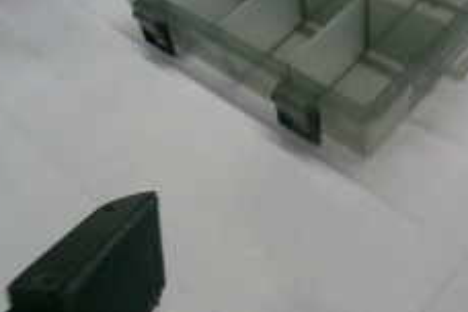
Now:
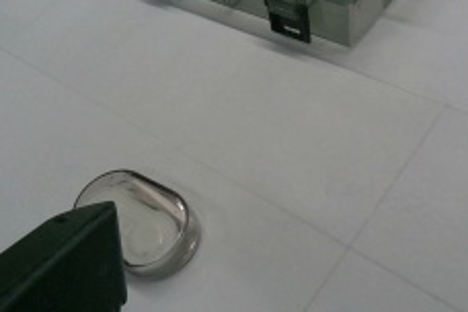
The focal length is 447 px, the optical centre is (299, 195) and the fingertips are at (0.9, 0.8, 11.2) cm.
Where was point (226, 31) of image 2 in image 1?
[228, 110]
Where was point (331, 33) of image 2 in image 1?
[344, 136]
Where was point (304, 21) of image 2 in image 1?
[315, 126]
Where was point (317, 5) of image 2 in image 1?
[331, 113]
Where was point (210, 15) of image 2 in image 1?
[213, 86]
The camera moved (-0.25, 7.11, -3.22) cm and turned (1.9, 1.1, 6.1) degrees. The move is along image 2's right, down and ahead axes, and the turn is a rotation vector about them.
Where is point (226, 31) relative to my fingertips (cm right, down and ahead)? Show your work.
In image 1: (228, 110)
Lens distortion: small
Without the rotation = (228, 110) rotated by (-1.9, -1.1, -6.1) degrees = (212, 133)
Shift in y = 133 - 31 = 102 px
Pixels from centre = 133 - 195 = -62 px
Depth = (focal length · move down - pixels from centre · move ahead) / shift = (447 · 7.11 - (-62) · (-3.22)) / 102 = (3178.17 - 199.64) / 102 = 2978.53 / 102 = 29.2 cm
Right of the camera = (x - centre x) · depth / focal length = (226 - 299) · 29.2 / 447 = -4.8 cm
Down from the camera = (y - centre y) · depth / focal length = (31 - 195) · 29.2 / 447 = -10.7 cm
From the fingertips = (right, down, depth) - fingertips = (-4.8, -10.7, 29.2) - (0.9, 0.8, 11.2) = (-5.7, -11.5, 18.0) cm
Between the fingers? no
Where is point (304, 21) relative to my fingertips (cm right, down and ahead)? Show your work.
In image 1: (315, 126)
Lens distortion: small
Without the rotation = (315, 126) rotated by (-1.9, -1.1, -6.1) degrees = (300, 140)
Shift in y = 140 - 21 = 119 px
Pixels from centre = 140 - 195 = -55 px
Depth = (focal length · move down - pixels from centre · move ahead) / shift = (447 · 7.11 - (-55) · (-3.22)) / 119 = (3178.17 - 177.1) / 119 = 3001.07 / 119 = 25.2 cm
Right of the camera = (x - centre x) · depth / focal length = (304 - 299) · 25.2 / 447 = 0.3 cm
Down from the camera = (y - centre y) · depth / focal length = (21 - 195) · 25.2 / 447 = -9.8 cm
From the fingertips = (right, down, depth) - fingertips = (0.3, -9.8, 25.2) - (0.9, 0.8, 11.2) = (-0.6, -10.6, 14.0) cm
Between the fingers? no
